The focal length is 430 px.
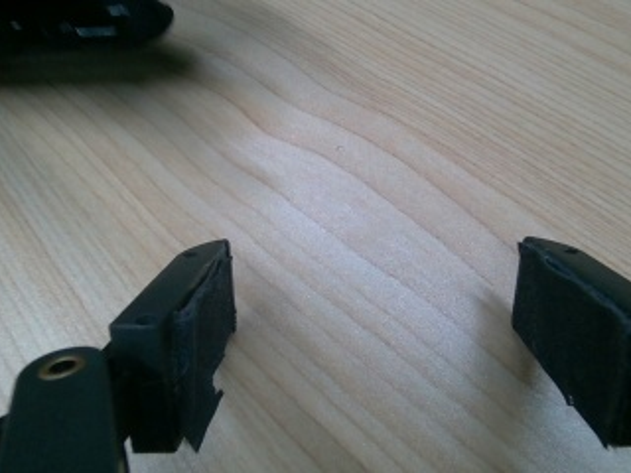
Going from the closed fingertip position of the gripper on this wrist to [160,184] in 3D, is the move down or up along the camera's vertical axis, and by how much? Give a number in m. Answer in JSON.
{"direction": "up", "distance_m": 0.024}

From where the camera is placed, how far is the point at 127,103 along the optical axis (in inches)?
5.74

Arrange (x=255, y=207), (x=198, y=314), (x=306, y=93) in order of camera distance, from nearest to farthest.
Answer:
(x=198, y=314) < (x=255, y=207) < (x=306, y=93)

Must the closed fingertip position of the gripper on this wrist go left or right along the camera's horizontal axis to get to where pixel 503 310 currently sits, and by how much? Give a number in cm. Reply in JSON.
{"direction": "right", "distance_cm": 3.3}

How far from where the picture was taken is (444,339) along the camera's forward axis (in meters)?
0.10

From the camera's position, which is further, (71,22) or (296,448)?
(71,22)

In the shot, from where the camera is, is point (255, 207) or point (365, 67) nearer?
point (255, 207)

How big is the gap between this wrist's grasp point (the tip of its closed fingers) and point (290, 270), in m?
0.02

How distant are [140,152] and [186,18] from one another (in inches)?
2.63

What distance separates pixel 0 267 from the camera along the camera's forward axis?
0.12 metres

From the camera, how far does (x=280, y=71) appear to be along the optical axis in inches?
5.97

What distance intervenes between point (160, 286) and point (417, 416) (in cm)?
6.3

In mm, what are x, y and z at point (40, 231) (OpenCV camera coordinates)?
(-76, -1, 122)

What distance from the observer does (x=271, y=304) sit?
110mm

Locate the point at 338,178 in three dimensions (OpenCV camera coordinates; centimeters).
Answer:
(0.7, -1.7, 12.8)

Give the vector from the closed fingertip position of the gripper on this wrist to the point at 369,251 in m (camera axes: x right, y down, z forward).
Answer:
(0.000, -0.005, 0.004)

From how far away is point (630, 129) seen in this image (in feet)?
0.44

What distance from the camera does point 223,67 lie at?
0.15m

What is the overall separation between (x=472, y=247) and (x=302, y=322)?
0.05 metres

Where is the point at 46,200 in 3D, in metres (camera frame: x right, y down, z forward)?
(-0.078, -0.011, 0.128)

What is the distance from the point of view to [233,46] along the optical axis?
0.16 metres

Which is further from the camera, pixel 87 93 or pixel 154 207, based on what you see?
pixel 87 93

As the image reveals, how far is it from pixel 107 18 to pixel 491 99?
128mm

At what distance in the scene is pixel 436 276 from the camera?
0.11m

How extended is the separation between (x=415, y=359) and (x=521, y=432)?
28 millimetres

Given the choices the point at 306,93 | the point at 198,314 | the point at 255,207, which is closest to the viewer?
the point at 198,314

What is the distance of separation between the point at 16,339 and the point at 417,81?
14.0cm
